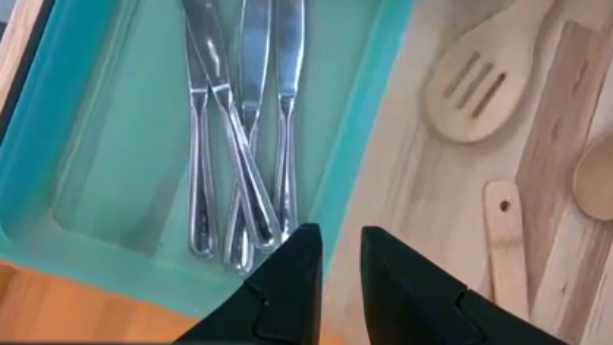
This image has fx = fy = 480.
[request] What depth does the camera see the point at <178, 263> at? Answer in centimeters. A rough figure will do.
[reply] 31 centimeters
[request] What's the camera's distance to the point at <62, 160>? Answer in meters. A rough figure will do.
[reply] 0.30 meters
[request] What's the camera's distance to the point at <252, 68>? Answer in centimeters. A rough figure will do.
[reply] 32 centimeters
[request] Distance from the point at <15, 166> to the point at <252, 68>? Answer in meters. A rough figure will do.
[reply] 0.15 meters
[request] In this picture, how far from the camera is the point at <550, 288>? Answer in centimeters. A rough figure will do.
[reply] 35 centimeters
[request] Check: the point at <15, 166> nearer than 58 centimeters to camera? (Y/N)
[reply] Y
